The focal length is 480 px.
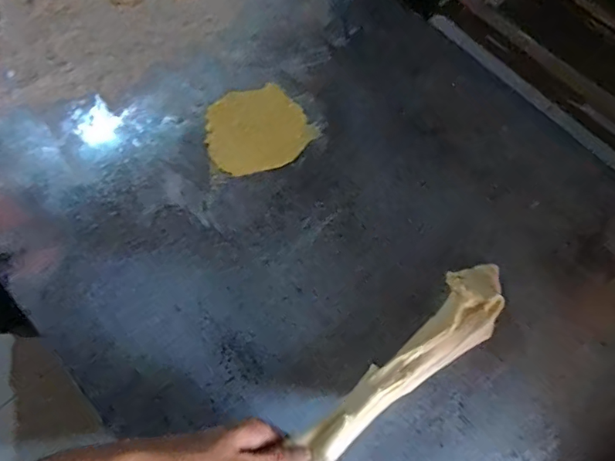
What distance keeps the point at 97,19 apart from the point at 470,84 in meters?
0.51

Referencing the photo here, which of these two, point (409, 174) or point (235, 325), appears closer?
point (235, 325)

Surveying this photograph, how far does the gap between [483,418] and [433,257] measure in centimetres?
17.3

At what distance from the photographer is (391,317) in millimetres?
516

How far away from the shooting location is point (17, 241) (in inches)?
21.28

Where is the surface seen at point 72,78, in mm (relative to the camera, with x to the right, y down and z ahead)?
(-306, -197, 625)

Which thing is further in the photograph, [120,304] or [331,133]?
[331,133]

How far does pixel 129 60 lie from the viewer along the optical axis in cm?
64.4

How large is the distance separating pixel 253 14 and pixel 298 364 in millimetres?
484

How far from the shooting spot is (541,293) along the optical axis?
537 millimetres

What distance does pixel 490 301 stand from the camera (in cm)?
49.4

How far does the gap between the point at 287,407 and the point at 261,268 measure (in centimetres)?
15.2

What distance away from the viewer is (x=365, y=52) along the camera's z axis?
66.3 centimetres

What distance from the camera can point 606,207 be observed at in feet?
1.87

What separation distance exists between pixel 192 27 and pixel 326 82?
0.670 feet

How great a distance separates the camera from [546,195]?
567mm

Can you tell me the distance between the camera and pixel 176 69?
64.0 centimetres

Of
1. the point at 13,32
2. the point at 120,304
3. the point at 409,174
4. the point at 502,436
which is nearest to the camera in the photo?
the point at 502,436

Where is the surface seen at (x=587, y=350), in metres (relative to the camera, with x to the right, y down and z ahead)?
(0.297, 0.128, 0.512)

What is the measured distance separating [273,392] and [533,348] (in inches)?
11.01

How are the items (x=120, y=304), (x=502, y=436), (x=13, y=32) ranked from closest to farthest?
(x=502, y=436)
(x=120, y=304)
(x=13, y=32)

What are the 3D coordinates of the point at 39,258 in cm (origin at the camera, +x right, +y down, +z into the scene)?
(-30.1, 3.1, 53.6)

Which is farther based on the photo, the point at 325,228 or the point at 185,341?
the point at 325,228
